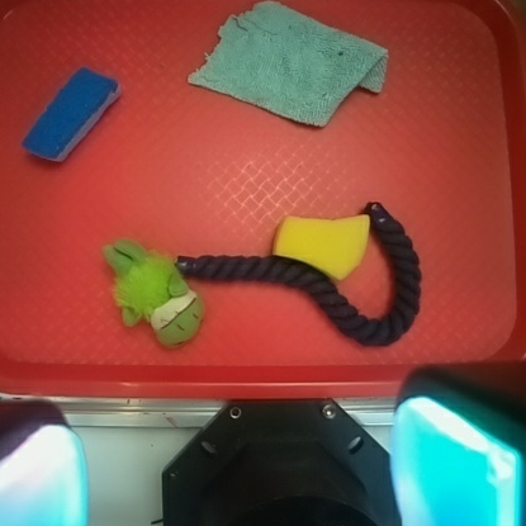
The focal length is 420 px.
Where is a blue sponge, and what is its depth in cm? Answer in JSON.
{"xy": [72, 113], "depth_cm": 26.8}
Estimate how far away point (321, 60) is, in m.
0.286
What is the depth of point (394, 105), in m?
0.292
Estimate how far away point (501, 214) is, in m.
0.287
